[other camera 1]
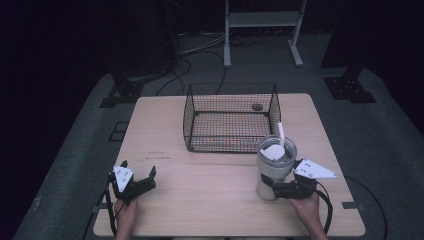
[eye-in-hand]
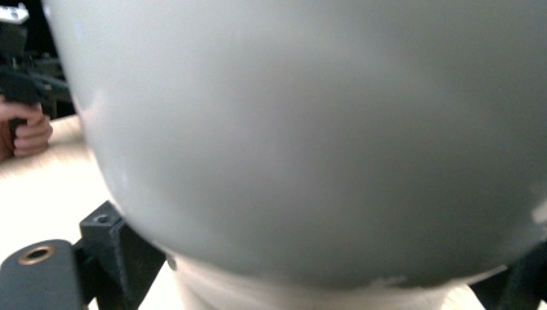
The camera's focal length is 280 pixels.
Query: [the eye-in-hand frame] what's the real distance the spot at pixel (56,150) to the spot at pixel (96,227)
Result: approx 418 millimeters
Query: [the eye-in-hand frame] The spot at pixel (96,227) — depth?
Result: Estimated at 65 millimeters.
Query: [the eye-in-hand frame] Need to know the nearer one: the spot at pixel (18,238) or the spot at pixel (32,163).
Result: The spot at pixel (18,238) is the nearer one.
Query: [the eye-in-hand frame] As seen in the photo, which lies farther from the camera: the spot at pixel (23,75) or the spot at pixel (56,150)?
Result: The spot at pixel (56,150) is farther.
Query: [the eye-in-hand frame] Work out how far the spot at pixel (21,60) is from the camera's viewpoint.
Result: That's 336 millimeters.
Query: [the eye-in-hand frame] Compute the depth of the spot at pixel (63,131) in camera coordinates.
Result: Around 444 millimeters.
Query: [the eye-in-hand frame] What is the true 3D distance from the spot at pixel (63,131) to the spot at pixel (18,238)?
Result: About 247 millimeters, straight-line.
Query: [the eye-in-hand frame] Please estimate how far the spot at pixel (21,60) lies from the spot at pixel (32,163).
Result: About 128 millimeters apart.
